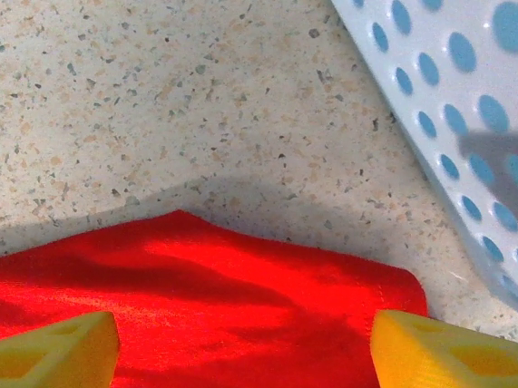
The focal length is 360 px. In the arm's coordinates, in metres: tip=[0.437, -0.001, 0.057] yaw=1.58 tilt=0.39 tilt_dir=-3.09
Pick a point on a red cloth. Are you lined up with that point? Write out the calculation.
Red cloth: at (234, 321)
Going straight down, the gripper lands at: (245, 287)
Gap right in the image ≈ -0.004 m
Gap up in the image ≈ -0.012 m
Image right, in the arm's axes = (cos(yaw), sin(yaw)) = (cos(1.58), sin(1.58)) = (-0.009, 1.000)
Image up, in the arm's axes = (-sin(yaw), cos(yaw)) = (-1.000, -0.009)
Move = gap right · image right + gap up · image up = -0.004 · (-0.009, 1.000) + (-0.012) · (-1.000, -0.009) = (0.012, -0.004) m
Target = tip + move = (0.437, -0.001) + (0.012, -0.004) = (0.449, -0.005) m
Length of the move = √(0.012² + (-0.004)²) = 0.013 m
Lined up (within 0.02 m)? 0.013 < 0.02, so yes
